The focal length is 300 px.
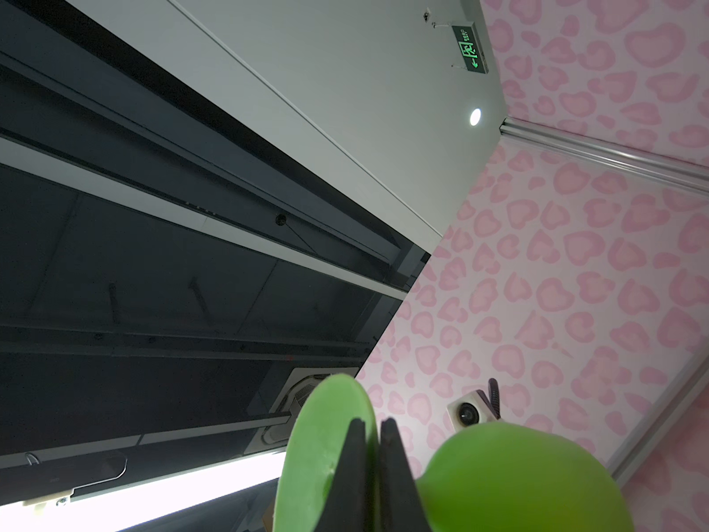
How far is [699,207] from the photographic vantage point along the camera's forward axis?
0.519 m

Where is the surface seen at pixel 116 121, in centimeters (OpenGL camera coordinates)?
(-120.6, 69.0, -158.0)

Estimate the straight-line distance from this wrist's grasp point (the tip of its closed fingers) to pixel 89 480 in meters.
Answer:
0.582

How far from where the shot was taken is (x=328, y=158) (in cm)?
179.2

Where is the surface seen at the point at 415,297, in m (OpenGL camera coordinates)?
(0.179, -0.087, -0.852)

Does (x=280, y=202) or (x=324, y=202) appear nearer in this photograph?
(x=280, y=202)

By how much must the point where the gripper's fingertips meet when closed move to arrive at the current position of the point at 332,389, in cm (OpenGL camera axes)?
(-1.2, 0.4, -2.7)

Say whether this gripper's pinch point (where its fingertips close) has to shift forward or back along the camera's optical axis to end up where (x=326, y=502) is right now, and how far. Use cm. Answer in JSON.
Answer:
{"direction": "back", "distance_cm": 3.1}

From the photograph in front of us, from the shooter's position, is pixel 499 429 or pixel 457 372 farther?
pixel 457 372

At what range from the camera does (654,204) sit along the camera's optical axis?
56.0 cm

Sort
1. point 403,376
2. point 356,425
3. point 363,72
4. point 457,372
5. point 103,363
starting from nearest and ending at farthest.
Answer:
point 356,425 → point 457,372 → point 403,376 → point 363,72 → point 103,363

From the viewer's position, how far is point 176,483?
1.964ft

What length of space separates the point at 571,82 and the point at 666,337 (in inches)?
18.72

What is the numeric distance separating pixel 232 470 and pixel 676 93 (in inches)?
41.90

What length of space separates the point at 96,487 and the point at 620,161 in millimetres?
1130

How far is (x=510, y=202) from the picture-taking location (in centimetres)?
73.9

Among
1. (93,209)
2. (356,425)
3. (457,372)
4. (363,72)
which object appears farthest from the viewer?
(93,209)

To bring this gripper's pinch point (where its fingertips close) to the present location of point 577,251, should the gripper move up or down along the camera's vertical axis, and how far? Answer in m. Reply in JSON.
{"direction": "up", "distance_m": 0.081}

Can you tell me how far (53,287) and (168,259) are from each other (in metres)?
0.642

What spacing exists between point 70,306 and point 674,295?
2973 mm

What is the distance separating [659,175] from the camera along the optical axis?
0.550 meters

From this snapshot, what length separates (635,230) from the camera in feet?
1.870

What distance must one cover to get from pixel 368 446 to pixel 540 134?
83.3 cm

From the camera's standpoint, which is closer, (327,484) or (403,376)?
(327,484)

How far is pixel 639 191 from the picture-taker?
579mm

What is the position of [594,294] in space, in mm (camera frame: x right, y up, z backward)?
(499, -55, -591)

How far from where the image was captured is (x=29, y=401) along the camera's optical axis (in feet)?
6.605
